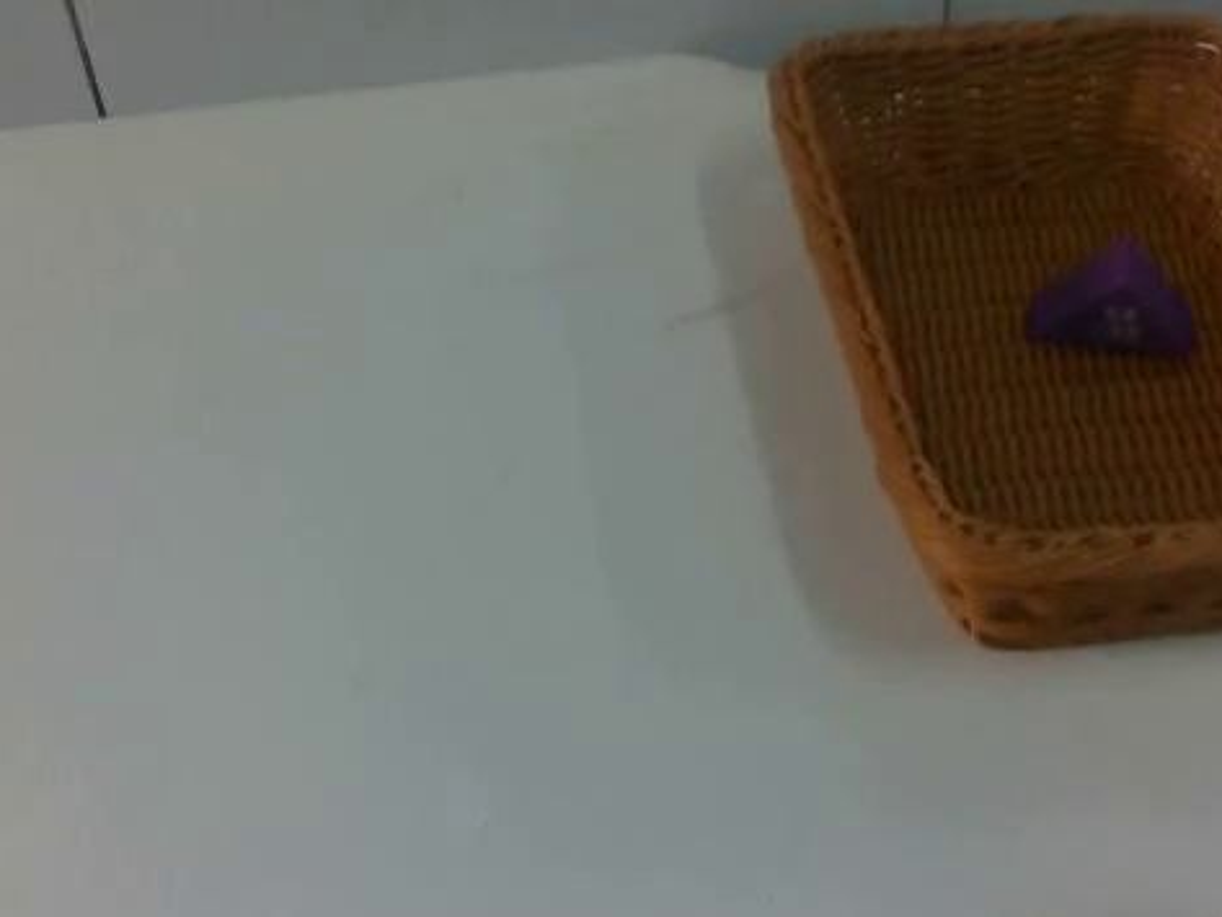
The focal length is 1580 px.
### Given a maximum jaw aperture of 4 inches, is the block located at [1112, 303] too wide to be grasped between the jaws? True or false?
False.

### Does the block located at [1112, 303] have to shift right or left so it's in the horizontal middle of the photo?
Left.

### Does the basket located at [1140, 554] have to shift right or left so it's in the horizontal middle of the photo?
Left.

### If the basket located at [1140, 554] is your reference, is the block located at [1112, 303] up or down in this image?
Up.

